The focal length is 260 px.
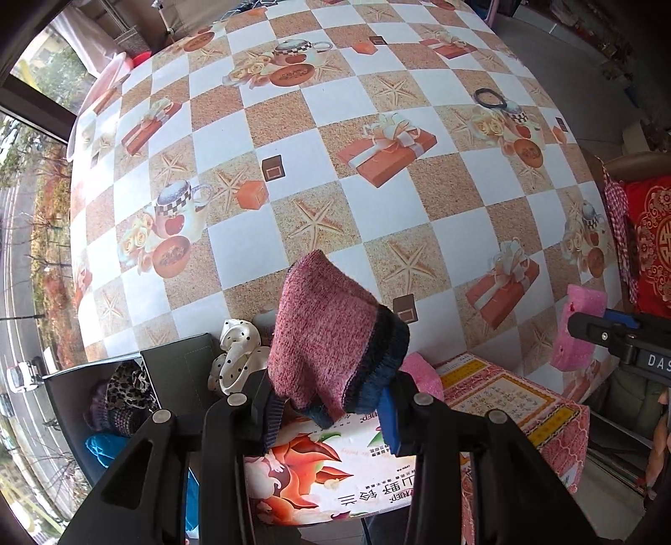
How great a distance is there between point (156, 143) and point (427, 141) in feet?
1.032

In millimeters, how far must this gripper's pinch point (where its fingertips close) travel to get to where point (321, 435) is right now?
83

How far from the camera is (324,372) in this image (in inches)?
3.43

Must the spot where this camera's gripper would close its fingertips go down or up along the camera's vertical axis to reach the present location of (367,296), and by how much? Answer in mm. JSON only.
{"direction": "up", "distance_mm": 31}

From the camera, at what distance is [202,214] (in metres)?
0.226

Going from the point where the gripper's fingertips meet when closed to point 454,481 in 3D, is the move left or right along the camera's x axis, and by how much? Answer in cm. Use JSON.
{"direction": "right", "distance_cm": 3.0}

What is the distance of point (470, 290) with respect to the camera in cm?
21.6

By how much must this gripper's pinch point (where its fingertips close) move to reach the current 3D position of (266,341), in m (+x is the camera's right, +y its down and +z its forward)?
(-0.056, 0.015, 0.091)

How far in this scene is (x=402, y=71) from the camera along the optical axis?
22.0 cm

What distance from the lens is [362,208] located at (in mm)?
221

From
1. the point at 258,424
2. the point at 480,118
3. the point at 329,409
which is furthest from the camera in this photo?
the point at 480,118

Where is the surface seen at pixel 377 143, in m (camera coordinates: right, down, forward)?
(0.047, -0.139, 0.221)

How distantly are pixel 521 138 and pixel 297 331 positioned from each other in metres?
0.346

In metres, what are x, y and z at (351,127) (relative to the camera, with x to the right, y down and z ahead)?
(0.022, -0.159, 0.222)

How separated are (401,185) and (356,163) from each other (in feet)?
0.156

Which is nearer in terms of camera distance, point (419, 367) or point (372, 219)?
point (419, 367)

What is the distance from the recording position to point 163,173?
0.229 metres

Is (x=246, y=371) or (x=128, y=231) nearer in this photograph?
(x=246, y=371)

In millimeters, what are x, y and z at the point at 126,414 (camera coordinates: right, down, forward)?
(-207, 131, 177)

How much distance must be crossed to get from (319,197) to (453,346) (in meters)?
0.184

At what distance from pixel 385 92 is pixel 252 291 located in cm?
25.4

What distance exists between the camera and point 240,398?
78 millimetres

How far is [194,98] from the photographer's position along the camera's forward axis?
0.228 metres

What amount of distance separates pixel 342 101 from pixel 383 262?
17.9cm

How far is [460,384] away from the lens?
165 millimetres

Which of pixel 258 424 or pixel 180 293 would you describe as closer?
pixel 258 424

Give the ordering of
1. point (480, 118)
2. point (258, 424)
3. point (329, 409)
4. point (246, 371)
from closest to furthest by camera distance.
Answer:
point (258, 424) < point (329, 409) < point (246, 371) < point (480, 118)
